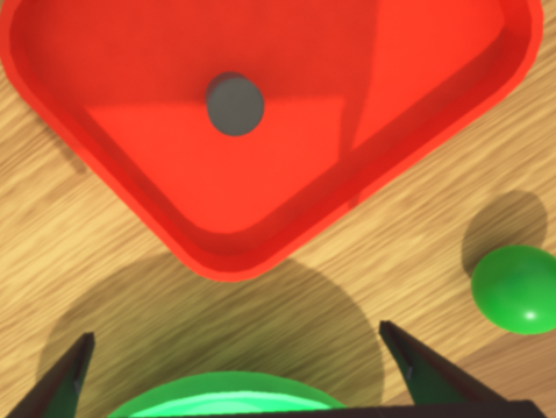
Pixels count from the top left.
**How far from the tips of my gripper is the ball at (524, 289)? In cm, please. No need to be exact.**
13 centimeters.

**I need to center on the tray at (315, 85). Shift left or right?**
Right.

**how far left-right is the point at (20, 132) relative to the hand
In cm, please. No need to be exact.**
9 centimeters to the left.

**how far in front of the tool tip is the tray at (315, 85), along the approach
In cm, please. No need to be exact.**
6 centimeters.

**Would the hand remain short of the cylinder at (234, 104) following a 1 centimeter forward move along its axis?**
Yes.

